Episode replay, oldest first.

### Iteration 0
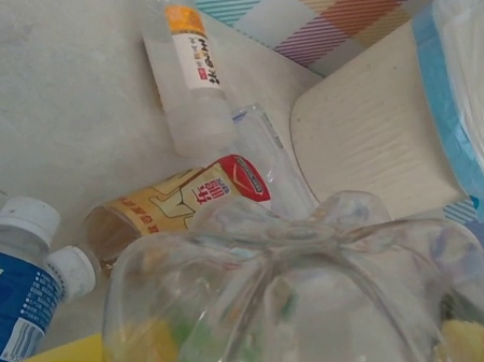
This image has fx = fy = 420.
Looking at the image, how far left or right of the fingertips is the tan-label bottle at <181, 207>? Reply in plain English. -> With respect to the gripper tips, the lateral displacement of the tan-label bottle at <181, 207> is 8.4 cm left.
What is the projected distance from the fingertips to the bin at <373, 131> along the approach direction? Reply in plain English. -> Along the tool axis, the bin at <373, 131> sits beyond the tool tip by 39.0 cm.
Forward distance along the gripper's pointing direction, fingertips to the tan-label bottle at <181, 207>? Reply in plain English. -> The approach depth from the fingertips to the tan-label bottle at <181, 207> is about 18.7 cm.

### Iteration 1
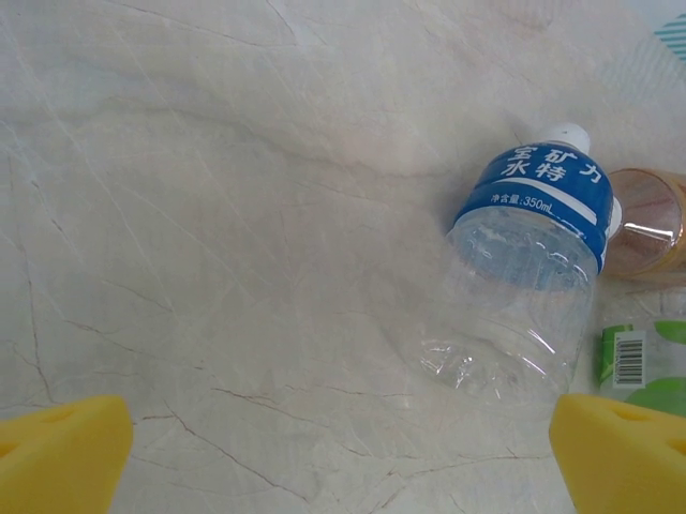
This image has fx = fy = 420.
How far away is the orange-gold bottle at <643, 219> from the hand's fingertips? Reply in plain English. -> Measured from the fingertips, the orange-gold bottle at <643, 219> is 22.4 cm away.
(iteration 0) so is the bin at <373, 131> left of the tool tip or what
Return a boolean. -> false
